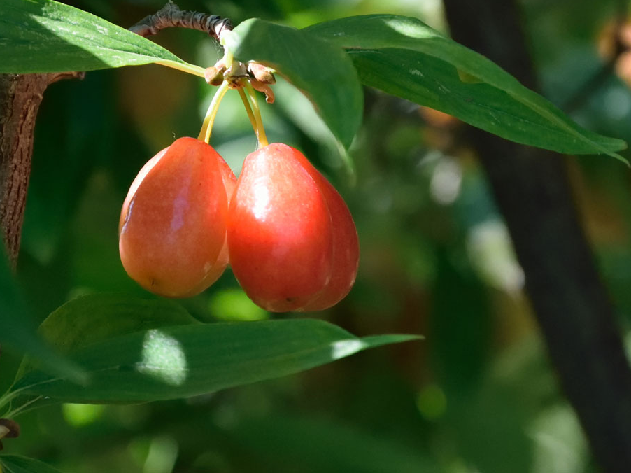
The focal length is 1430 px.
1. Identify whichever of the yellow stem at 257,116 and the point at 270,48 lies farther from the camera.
yellow stem at 257,116
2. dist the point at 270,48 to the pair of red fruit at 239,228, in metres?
0.03
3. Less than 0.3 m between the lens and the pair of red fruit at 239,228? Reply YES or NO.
YES
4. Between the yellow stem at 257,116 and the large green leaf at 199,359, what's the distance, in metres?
0.03
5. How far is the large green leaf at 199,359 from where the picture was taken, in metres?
0.14
